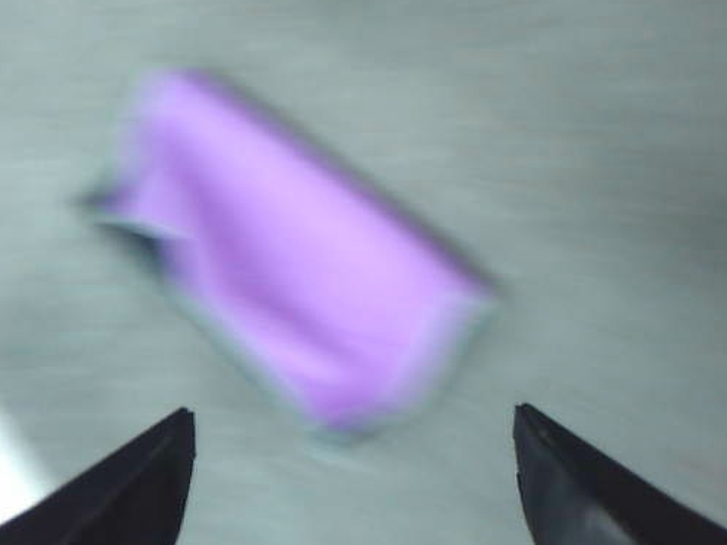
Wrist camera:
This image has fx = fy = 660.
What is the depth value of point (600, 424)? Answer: I'd say 29.4 cm.
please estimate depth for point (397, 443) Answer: Depth: 32.9 cm.
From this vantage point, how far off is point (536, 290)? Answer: The camera is 31.2 cm from point (536, 290).
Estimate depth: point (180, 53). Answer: 40.9 cm or so.
